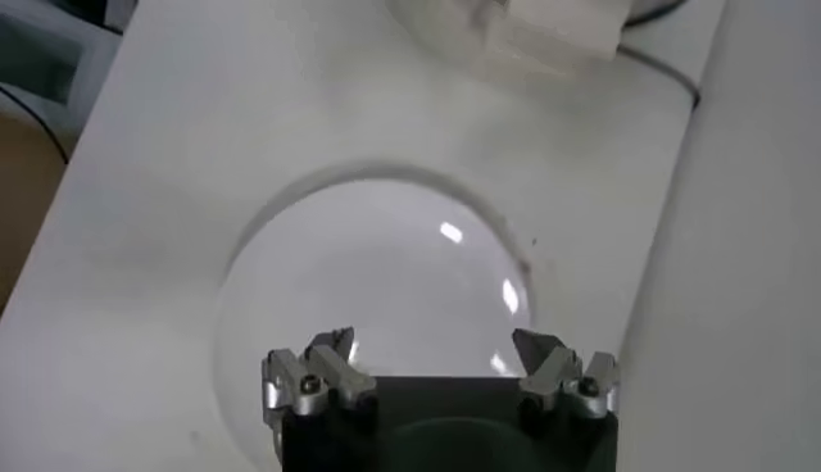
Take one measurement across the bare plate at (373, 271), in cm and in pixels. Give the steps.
Real span ≈ 28.9 cm
Edge pixels: (220, 327), (512, 261)
Span in pixels = √((512 − 220)² + (327 − 261)²) = 299 px
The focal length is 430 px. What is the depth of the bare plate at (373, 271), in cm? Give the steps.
Depth = focal length × real span / span in pixels = 430 × 28.9 / 299 = 41.6 cm
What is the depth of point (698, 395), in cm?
41.2
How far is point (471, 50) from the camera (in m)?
0.456
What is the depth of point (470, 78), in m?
0.456
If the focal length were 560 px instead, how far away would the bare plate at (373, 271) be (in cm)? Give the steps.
Depth = focal length × real span / span in pixels = 560 × 28.9 / 299 = 54.1 cm
